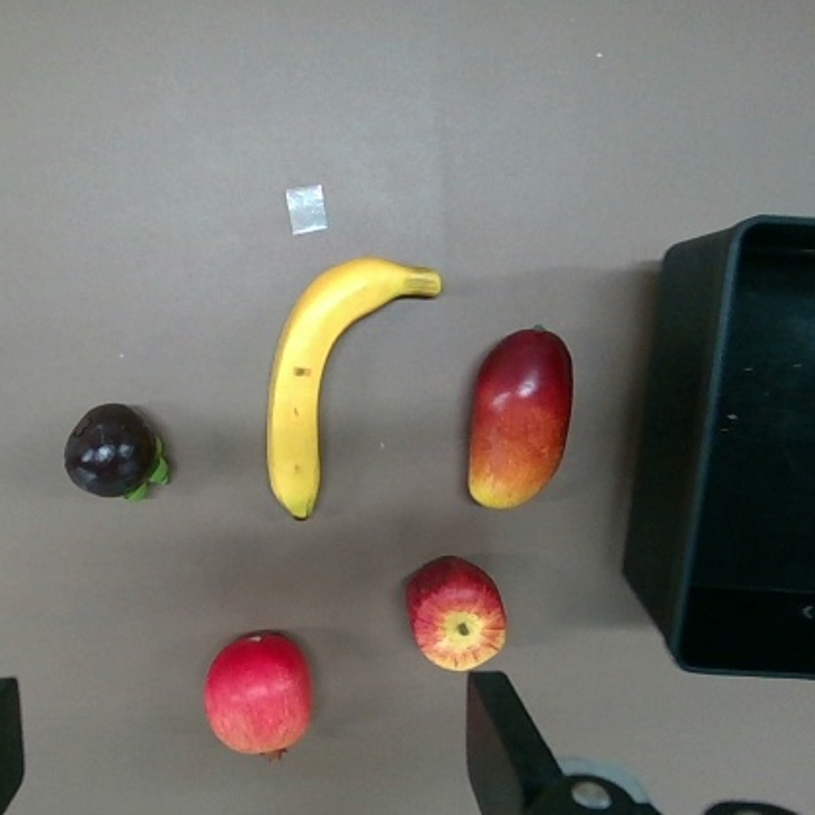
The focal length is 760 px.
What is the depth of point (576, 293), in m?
0.515
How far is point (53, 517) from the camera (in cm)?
55.3
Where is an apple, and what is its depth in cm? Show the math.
Location: (455, 611)
Edges: (410, 625), (501, 602)
Apparent size = sqrt((501 - 410)^2 + (625 - 602)^2) = 94 px
True size ≈ 6.2 cm
Distance from the camera = focal length * true size / apparent size = 760 * 6.2 / 94 = 50.1 cm
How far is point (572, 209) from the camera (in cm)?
50.6
